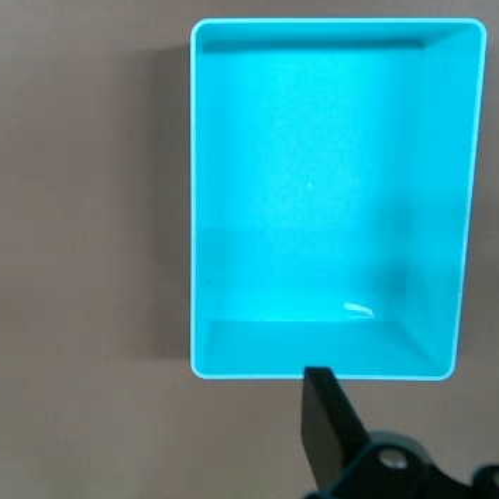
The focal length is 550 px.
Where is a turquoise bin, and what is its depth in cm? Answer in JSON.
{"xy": [336, 126], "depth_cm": 54.7}
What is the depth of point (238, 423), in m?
0.608
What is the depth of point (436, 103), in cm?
50.4
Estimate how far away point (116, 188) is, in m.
0.567
